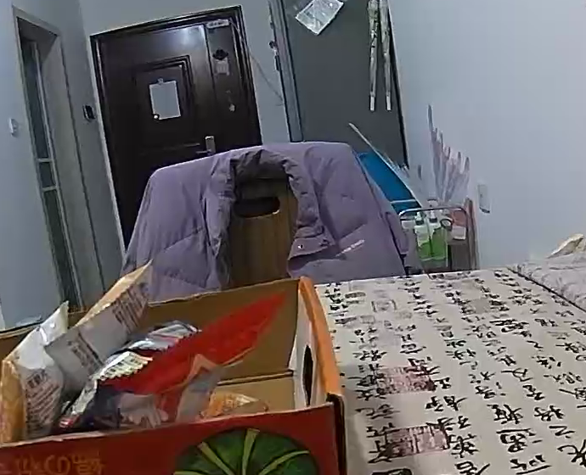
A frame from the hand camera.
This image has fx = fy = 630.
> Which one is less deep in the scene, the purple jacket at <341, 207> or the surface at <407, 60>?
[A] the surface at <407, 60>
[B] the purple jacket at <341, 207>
B
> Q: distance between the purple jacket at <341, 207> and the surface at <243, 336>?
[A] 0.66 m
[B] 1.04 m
B
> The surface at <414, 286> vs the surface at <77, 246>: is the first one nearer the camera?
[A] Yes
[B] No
A
